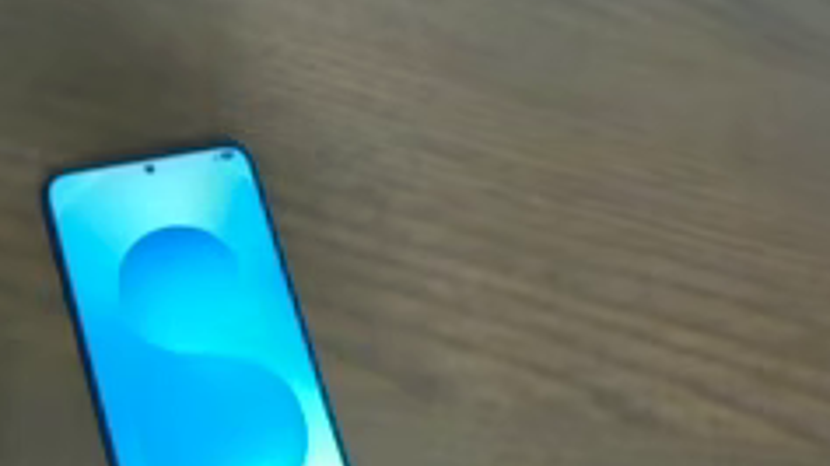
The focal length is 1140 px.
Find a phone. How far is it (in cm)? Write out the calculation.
Pixel: (229, 464)
Opposite edges: (99, 409), (310, 345)
Span in the image = √((310 - 99)² + (409 - 345)²) = 220 px
Real span ≈ 7.2 cm
Depth = focal length × real span / span in the image = 1140 × 7.2 / 220 = 37.3 cm
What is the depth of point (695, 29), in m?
0.541
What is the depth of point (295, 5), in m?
0.457
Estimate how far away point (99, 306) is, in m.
0.373
